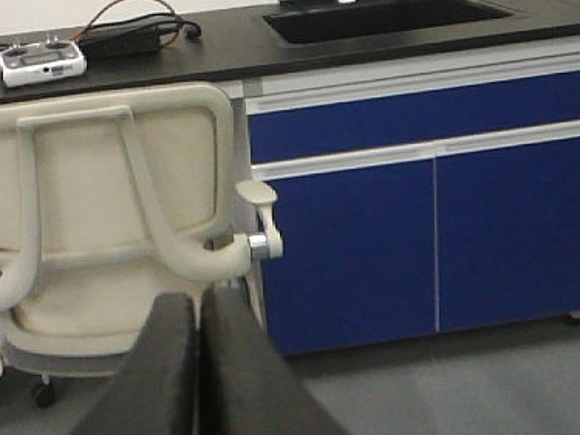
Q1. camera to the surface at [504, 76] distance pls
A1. 5.3 feet.

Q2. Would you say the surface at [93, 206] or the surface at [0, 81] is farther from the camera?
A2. The surface at [0, 81].

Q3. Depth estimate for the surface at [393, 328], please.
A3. 5.9 feet.

